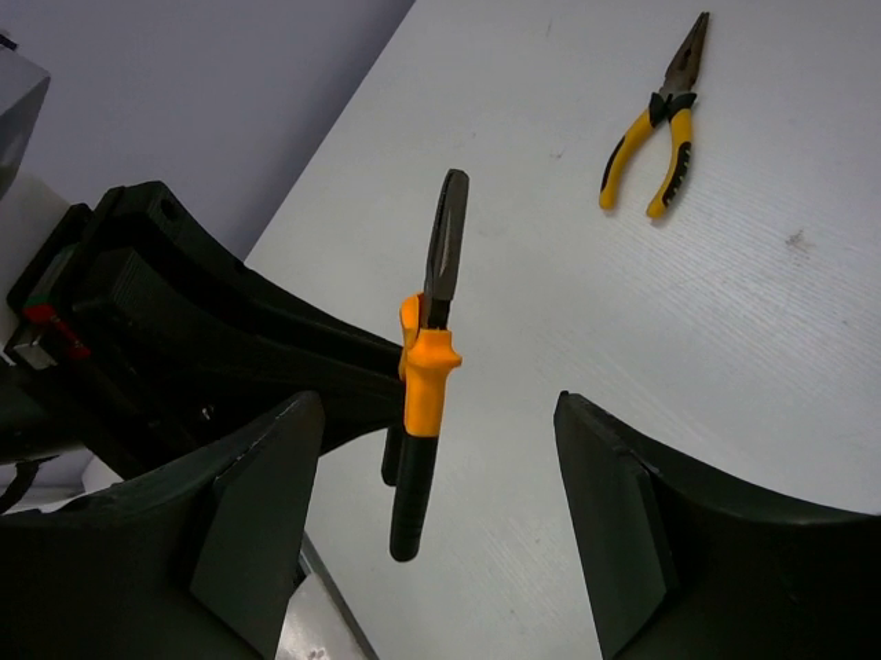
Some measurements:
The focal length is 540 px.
Question: Gripper pointing at the pliers at x=430, y=358 with under 2.2 centimetres of offset from its axis? Write 1 for yes and 0 for no.
Answer: 1

Question: In the direction the gripper is pointing, how far off is the pliers at x=430, y=358 (cm)?
Answer: 2.2 centimetres

